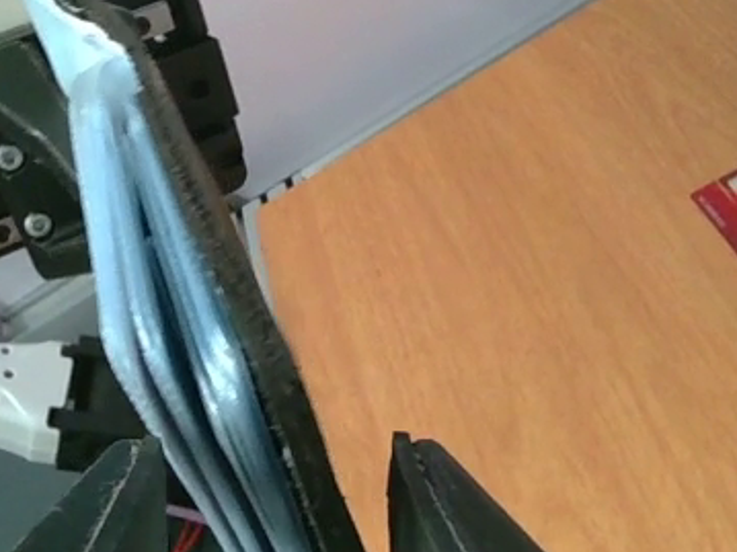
Please compute the straight-line distance between the spot at <563, 516> and the spot at <415, 159>. (Unit: mm) Answer: 313
Tell me how far into the scene the spot at <83, 234> sits, measured from the camera. (Unit: mm) Answer: 204
Measure the spot at <594, 366> to the spot at <300, 514>, straight line. (Unit: mm) Answer: 450
Tell me which of the spot at <415, 159> and the spot at <563, 516> sits nearer to the lens. Answer: spot at <563, 516>
Pick the farther one: the spot at <380, 58> or the spot at <594, 366>. Answer: spot at <380, 58>
Estimate how far from the lens the spot at <64, 208> is. (Unit: mm) Answer: 211
